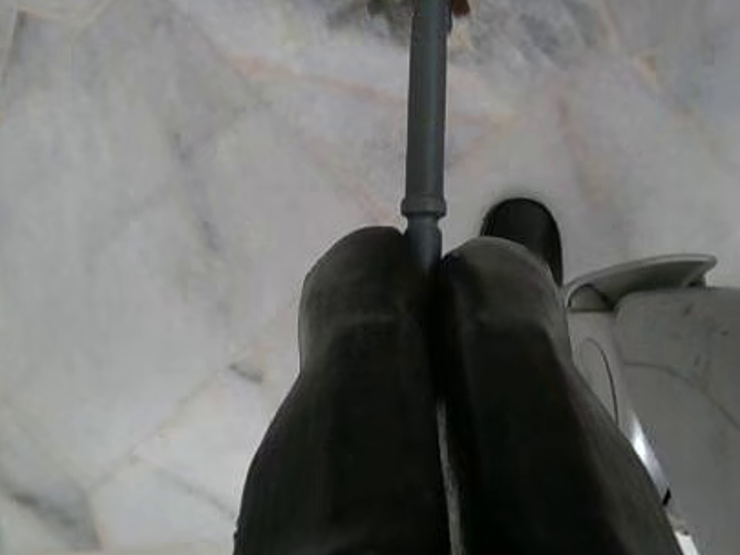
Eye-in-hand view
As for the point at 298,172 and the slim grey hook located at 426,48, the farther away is the point at 298,172.
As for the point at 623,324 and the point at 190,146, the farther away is the point at 190,146.
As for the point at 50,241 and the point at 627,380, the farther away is the point at 50,241.
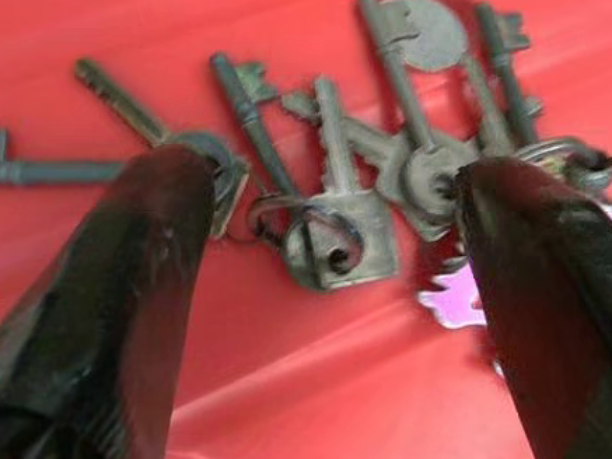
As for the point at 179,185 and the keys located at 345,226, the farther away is the keys located at 345,226.
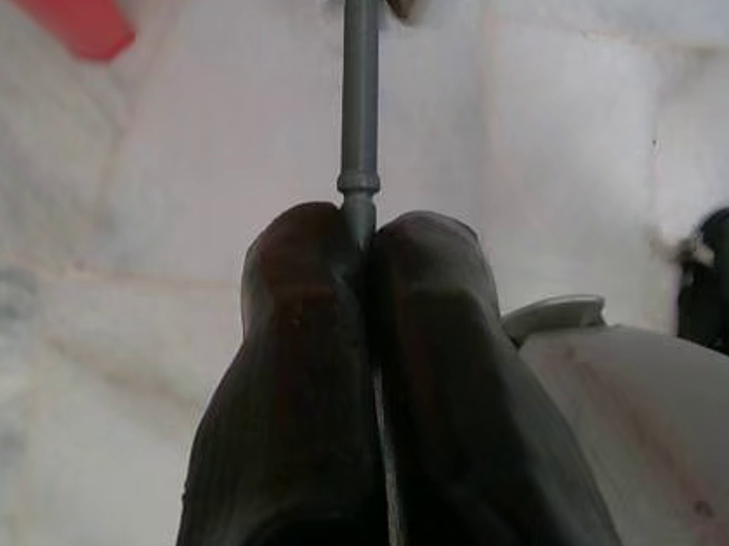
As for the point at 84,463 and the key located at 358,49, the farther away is the point at 84,463.
